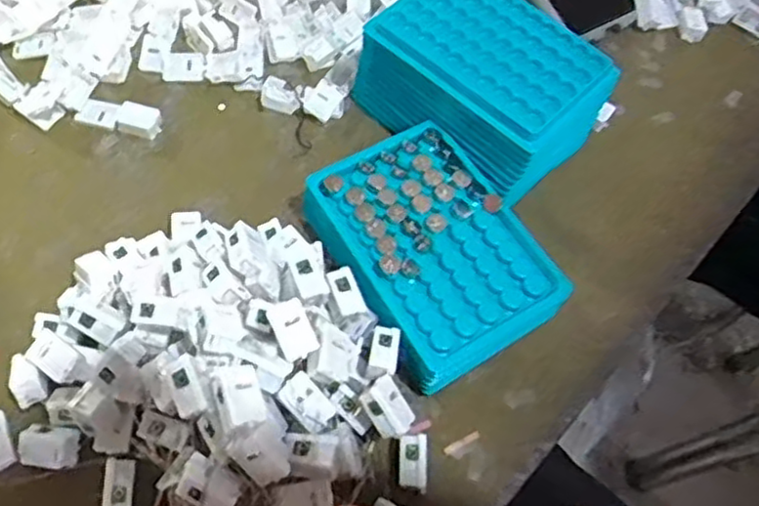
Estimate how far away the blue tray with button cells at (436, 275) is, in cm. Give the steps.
Edge pixels: (366, 148), (500, 353)
Actual span ≈ 14.1 cm
Span in pixels = √((500 - 366)² + (353 - 148)²) = 245 px
Focal length ≈ 700 px
Depth = focal length · actual span / span in pixels = 700 · 14.1 / 245 = 40.3 cm
